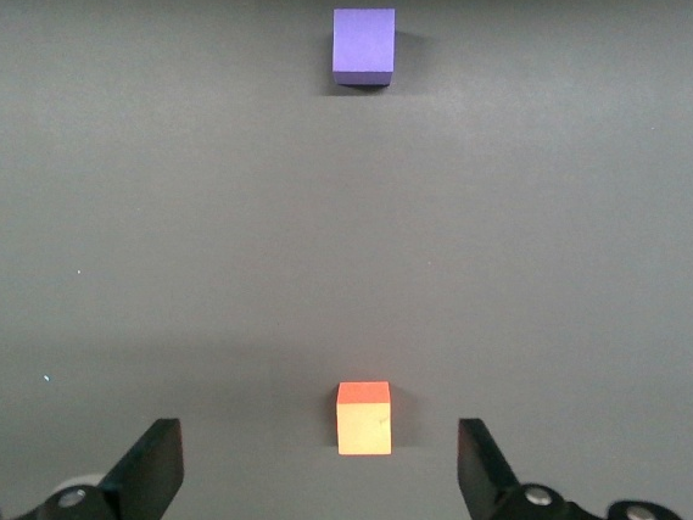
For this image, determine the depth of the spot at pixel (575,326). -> Around 0.557 meters.
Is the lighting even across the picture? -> No, it's darker along the top.
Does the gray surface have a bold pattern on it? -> No, it's mostly plain gray, with a few tiny bright specks.
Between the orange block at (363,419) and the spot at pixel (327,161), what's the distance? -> Around 0.295 meters.
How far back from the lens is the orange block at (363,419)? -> Around 0.524 meters.
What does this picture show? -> Two colored blocks, one purple and one orange and yellow, sit on a plain gray surface, with two black gripper fingers visible at the bottom corners.
